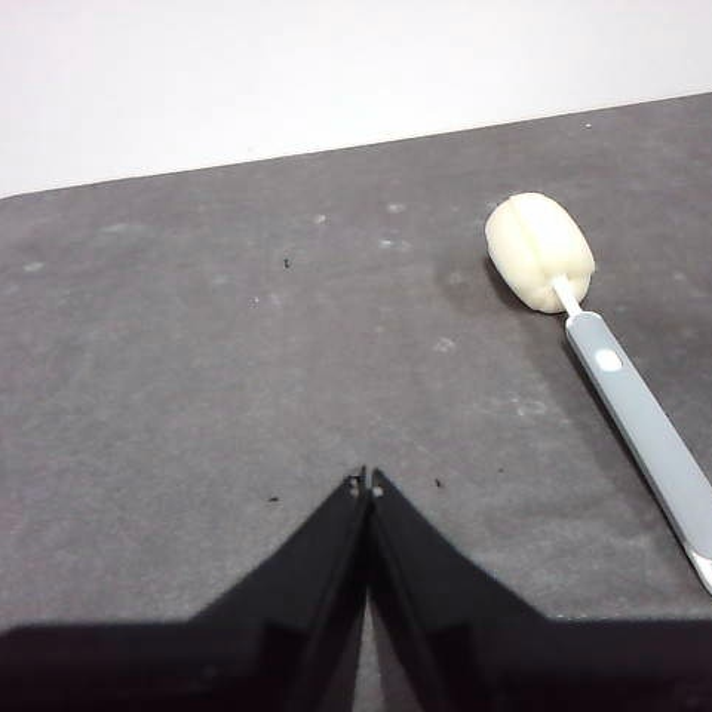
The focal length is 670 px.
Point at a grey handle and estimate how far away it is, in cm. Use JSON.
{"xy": [696, 511], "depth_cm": 24.7}
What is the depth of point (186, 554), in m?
0.28
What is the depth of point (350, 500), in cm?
11.5
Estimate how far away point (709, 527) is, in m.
0.24
